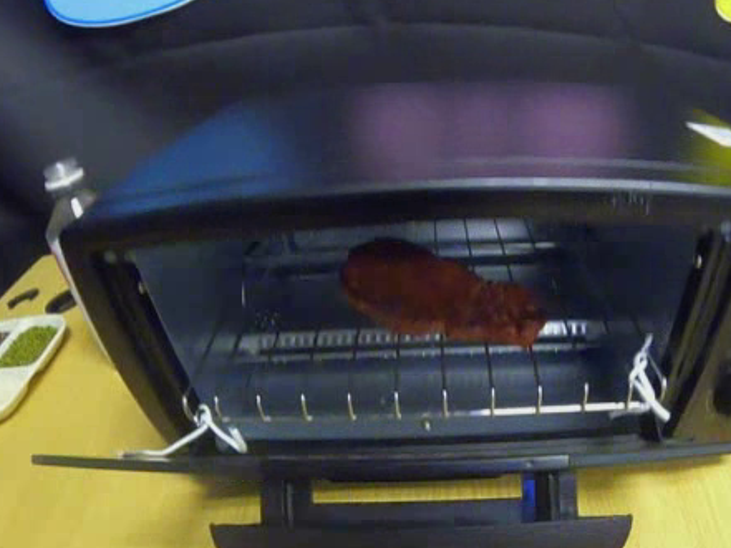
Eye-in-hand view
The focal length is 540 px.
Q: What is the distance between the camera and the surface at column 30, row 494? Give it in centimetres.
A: 28.9 centimetres
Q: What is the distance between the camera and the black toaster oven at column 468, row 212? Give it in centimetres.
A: 17.6 centimetres
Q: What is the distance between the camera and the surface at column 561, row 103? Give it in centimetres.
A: 28.5 centimetres
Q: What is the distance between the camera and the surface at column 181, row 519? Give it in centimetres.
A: 26.3 centimetres
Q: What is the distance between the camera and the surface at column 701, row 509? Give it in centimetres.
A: 22.2 centimetres
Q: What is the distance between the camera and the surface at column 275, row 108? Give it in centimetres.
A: 32.2 centimetres
